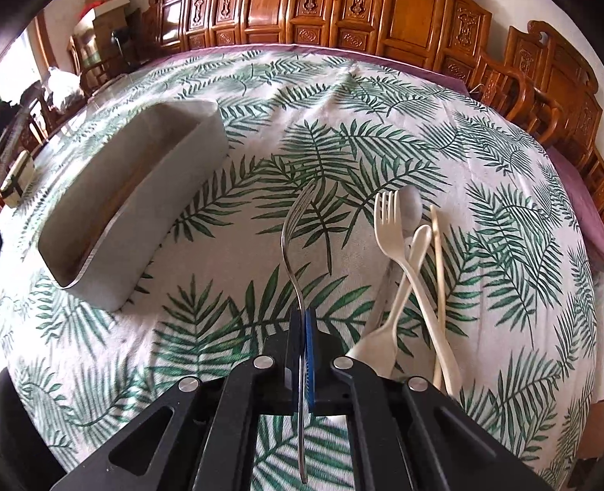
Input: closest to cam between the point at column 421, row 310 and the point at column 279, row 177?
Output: point at column 421, row 310
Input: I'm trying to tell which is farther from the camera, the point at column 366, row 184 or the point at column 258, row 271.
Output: point at column 366, row 184
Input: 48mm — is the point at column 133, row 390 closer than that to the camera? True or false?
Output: False.
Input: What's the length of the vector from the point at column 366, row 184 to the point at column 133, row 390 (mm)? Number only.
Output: 253
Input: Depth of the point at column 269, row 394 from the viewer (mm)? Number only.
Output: 68
